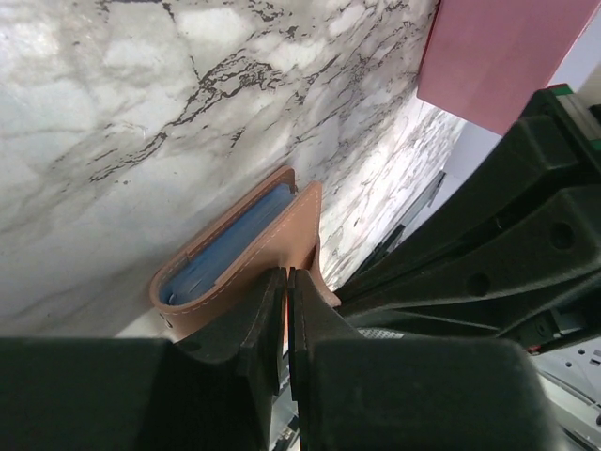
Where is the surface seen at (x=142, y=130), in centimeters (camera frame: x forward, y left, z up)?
(8.5, 3.8, 2.3)

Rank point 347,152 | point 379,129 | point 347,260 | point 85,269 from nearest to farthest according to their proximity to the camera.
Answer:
point 85,269, point 347,152, point 379,129, point 347,260

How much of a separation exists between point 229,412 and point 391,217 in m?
0.453

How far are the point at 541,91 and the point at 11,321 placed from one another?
162 millimetres

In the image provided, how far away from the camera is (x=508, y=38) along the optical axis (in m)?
0.196

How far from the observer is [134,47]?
0.241ft

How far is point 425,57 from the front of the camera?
9.23 inches

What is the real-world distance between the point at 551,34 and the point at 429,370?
0.719 ft

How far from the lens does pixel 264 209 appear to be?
0.473 ft

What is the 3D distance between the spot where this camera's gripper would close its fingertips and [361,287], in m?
0.036

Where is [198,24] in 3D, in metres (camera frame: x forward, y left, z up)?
(0.083, 0.024, 0.047)

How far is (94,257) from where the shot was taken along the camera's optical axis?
0.094 meters

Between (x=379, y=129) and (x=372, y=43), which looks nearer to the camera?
(x=372, y=43)

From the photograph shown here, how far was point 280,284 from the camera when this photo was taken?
12.9cm

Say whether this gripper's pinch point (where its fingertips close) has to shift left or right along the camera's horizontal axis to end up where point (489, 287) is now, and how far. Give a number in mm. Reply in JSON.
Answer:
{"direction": "right", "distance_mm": 71}

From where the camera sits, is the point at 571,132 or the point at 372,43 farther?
the point at 372,43

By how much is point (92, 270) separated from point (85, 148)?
0.114 ft

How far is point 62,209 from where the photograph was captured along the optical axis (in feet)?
0.259

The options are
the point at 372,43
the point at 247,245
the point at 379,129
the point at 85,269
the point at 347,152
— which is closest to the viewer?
the point at 85,269

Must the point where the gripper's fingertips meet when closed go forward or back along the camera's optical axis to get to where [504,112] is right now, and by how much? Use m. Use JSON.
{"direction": "forward", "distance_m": 0.077}

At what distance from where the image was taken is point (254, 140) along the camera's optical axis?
0.417 ft

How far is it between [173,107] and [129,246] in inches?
1.61

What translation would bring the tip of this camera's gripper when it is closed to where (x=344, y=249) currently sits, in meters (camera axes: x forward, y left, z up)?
(0.201, -0.045, 0.000)

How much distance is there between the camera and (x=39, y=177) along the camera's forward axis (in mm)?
71

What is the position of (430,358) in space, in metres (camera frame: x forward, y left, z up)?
(0.033, -0.011, -0.012)

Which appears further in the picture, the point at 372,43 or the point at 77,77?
the point at 372,43
